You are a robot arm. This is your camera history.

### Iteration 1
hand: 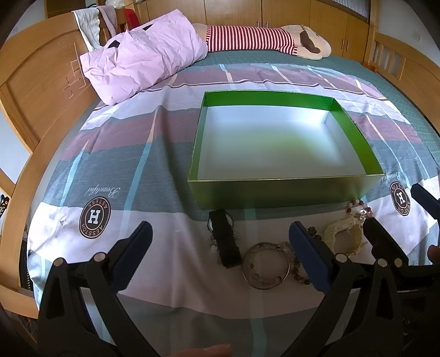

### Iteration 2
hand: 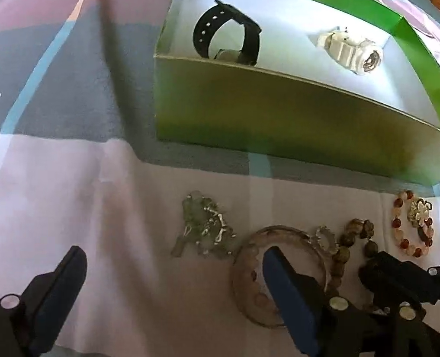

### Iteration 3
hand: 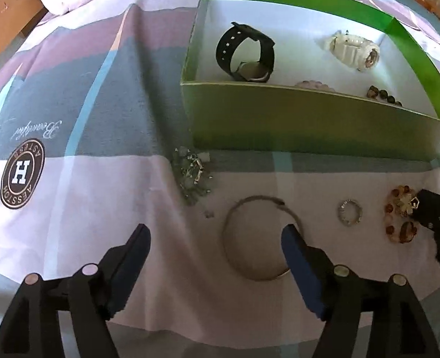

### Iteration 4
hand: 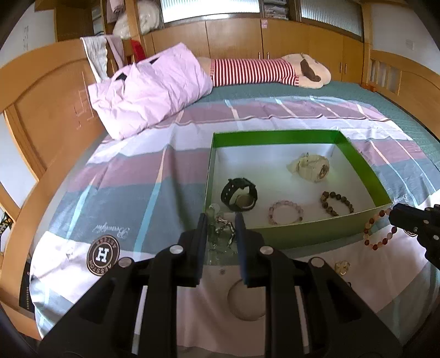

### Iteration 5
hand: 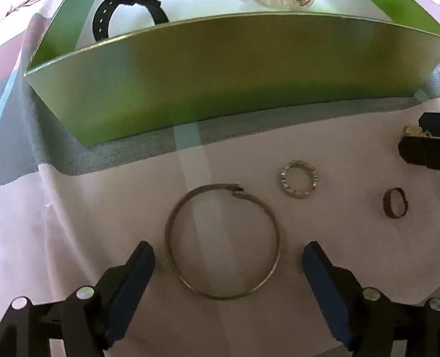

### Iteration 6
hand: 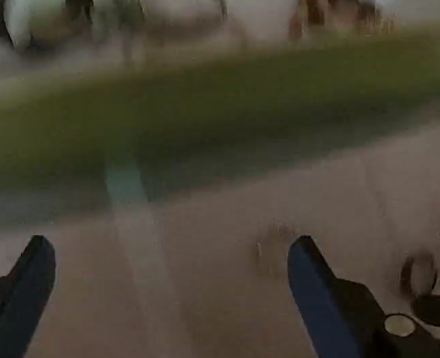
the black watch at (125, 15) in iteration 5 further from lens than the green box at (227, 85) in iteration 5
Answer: yes
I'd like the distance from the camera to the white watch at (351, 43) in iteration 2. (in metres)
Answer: 0.233 m
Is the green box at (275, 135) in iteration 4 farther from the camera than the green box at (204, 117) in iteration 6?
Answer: yes
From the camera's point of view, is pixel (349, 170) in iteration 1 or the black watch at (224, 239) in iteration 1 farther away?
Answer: pixel (349, 170) in iteration 1
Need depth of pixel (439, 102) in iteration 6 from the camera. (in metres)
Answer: 0.212 m
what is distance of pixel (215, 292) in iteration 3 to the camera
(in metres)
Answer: 0.132 m
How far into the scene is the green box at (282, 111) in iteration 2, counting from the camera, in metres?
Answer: 0.140 m
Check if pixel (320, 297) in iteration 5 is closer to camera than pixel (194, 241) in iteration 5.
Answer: yes
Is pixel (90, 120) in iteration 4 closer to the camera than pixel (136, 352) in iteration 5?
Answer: no
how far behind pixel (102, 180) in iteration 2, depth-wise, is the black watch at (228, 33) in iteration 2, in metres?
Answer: 0.088 m
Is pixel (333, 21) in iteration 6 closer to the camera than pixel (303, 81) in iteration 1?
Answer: yes
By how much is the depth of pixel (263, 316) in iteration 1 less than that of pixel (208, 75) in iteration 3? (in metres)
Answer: 0.059 m
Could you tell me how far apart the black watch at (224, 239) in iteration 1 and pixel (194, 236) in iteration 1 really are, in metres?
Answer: 0.055 m
